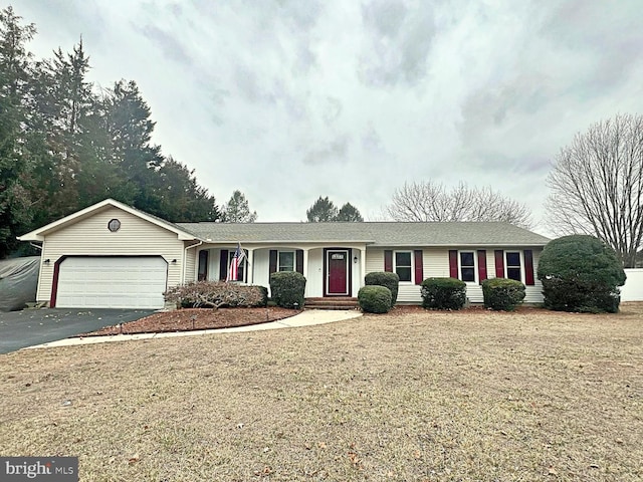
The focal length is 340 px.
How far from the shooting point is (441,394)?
4.06m

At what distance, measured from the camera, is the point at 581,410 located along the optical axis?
3588 mm

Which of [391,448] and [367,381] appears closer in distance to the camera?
[391,448]

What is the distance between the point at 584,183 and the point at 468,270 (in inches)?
515

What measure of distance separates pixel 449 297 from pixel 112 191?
22380 millimetres

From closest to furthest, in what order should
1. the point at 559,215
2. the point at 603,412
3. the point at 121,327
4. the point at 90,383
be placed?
the point at 603,412, the point at 90,383, the point at 121,327, the point at 559,215

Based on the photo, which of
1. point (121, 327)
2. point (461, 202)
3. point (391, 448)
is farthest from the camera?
point (461, 202)

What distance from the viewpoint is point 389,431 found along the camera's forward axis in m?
3.13

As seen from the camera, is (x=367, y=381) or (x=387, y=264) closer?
(x=367, y=381)

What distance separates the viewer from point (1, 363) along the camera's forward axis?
5.54 meters

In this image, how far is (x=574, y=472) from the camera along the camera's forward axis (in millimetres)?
2488

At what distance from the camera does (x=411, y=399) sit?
390 cm

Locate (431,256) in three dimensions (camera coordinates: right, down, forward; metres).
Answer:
(4.86, 0.69, 15.11)

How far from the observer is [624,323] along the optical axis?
31.8 ft

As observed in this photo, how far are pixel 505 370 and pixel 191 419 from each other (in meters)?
4.34

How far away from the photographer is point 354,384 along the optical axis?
442 cm

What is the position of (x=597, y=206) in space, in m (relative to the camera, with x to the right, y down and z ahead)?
(17.43, -2.19, 21.62)

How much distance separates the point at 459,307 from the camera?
1320 centimetres

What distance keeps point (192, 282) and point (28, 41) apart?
894 inches

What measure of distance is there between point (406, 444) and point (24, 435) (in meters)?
3.33

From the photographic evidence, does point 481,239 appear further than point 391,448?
Yes

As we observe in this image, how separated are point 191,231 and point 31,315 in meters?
6.80

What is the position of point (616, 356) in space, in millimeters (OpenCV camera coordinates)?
(4977, 1958, 5773)
